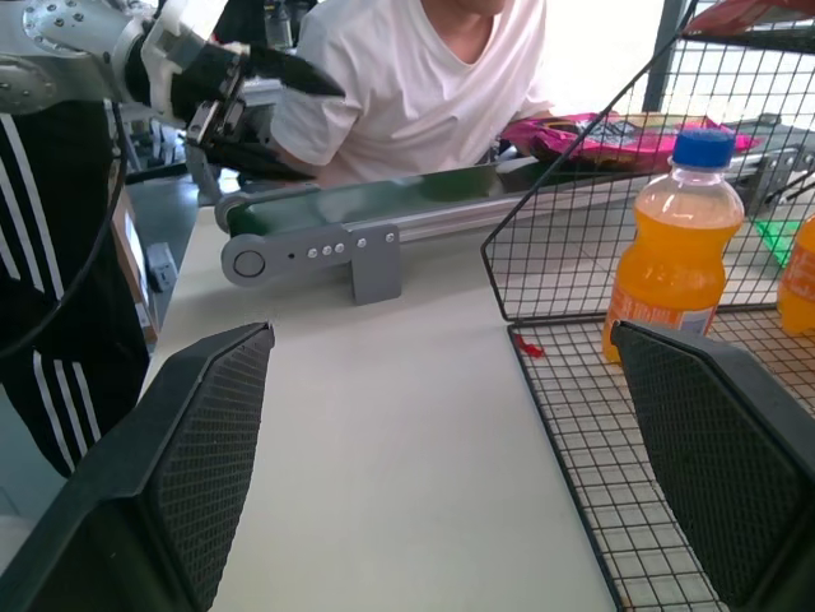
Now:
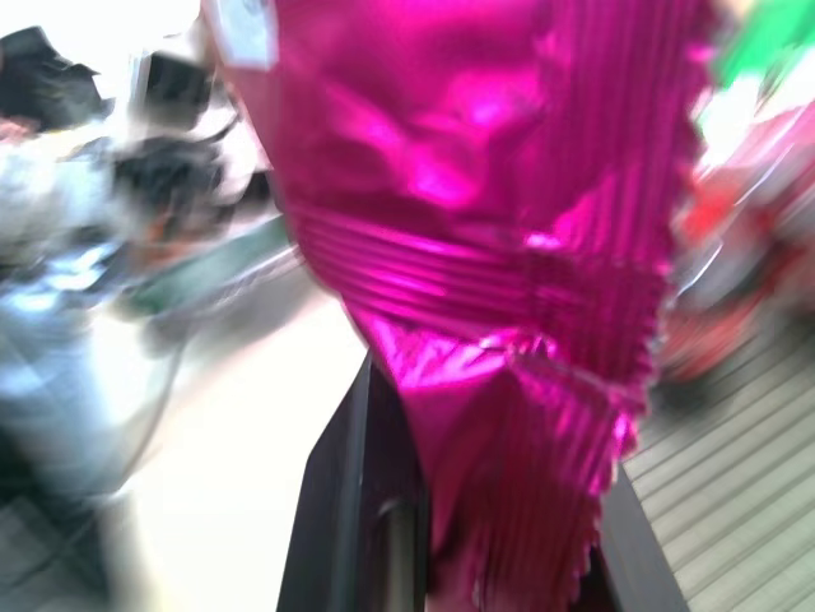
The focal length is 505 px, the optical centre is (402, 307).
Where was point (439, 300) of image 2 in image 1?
moved
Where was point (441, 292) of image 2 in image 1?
moved
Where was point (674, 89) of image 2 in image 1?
moved
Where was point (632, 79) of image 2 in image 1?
out of view
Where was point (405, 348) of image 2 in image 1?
moved
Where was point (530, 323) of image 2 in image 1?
moved
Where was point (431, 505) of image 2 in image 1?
moved
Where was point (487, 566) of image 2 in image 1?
moved
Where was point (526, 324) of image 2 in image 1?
moved
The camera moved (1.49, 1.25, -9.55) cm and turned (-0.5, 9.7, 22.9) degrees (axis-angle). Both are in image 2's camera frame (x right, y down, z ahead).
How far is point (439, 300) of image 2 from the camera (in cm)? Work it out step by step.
Match in image 1: it moved, so can't triangulate
Depth ~ 6.5 cm
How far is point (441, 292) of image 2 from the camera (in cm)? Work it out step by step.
Match in image 1: it moved, so can't triangulate
Depth ~ 6.5 cm
